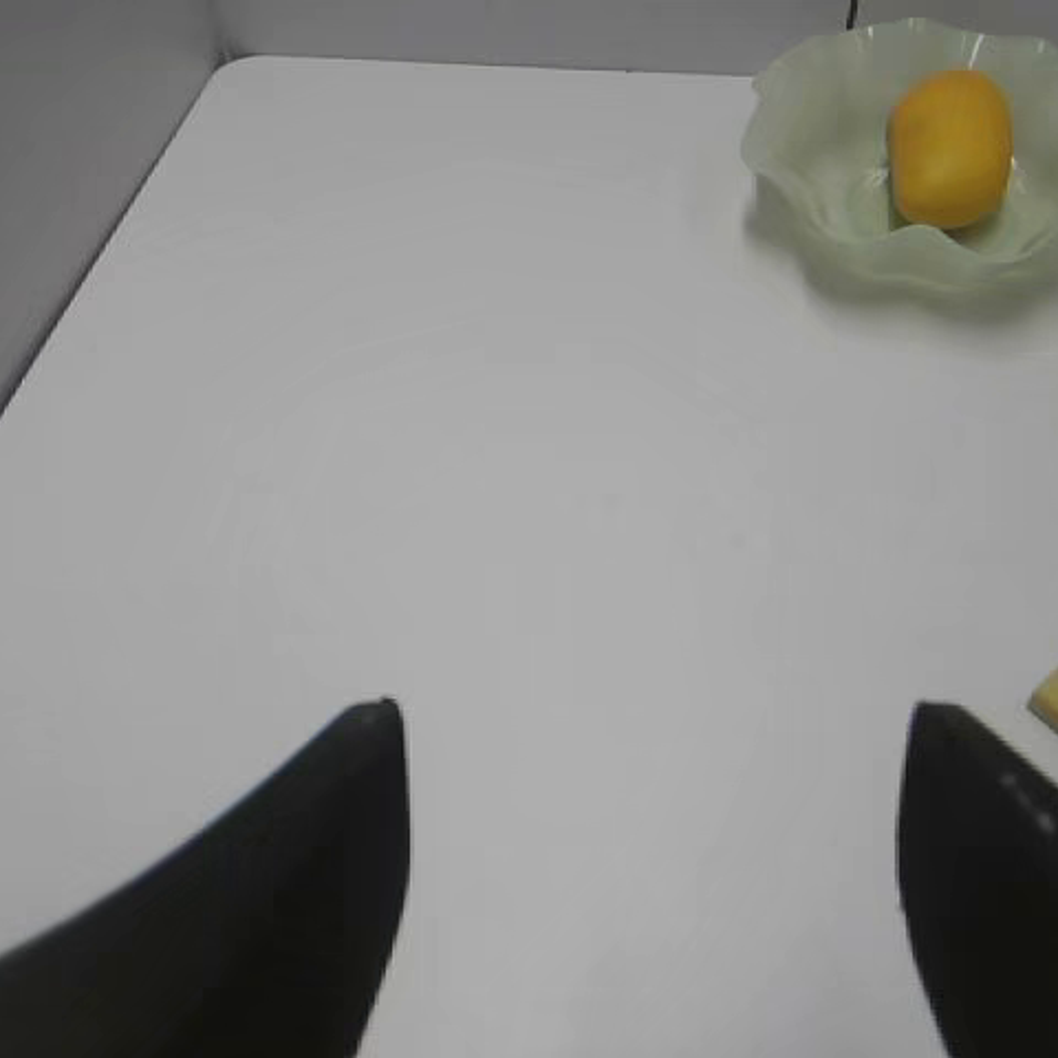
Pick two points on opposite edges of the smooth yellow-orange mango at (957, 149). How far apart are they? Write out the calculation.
True span ≈ 6.0 cm
Endpoints: (889, 149), (1010, 149)
Apparent span = 1010 - 889 = 121 px
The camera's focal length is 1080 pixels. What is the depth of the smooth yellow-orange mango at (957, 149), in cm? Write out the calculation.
Distance from the camera = focal length · true span / apparent span = 1080 · 6.0 / 121 = 53.6 cm
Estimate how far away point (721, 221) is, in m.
0.59
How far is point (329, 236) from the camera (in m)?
0.58
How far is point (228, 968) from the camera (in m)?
0.07
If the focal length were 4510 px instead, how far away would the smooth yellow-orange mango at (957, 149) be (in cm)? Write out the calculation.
Distance from the camera = focal length · true span / apparent span = 4510 · 6.0 / 121 = 223.6 cm
